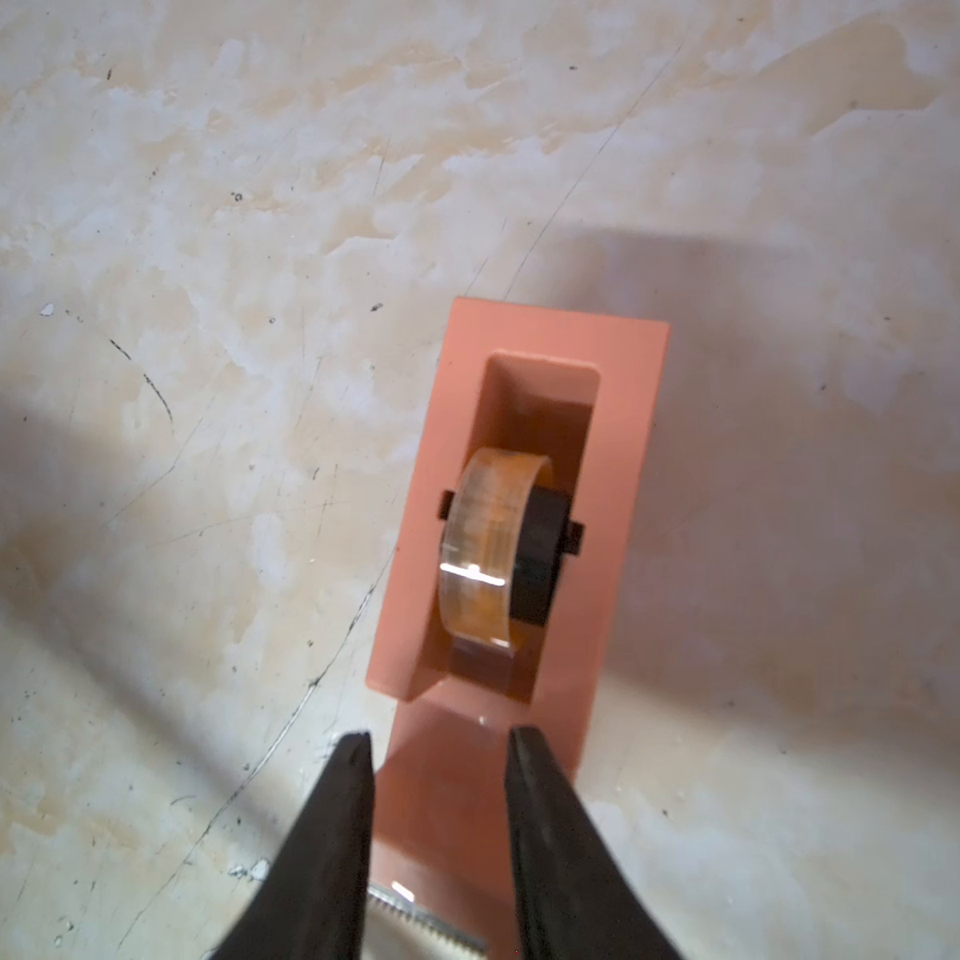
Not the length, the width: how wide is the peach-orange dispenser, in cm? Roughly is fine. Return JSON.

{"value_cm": 4}

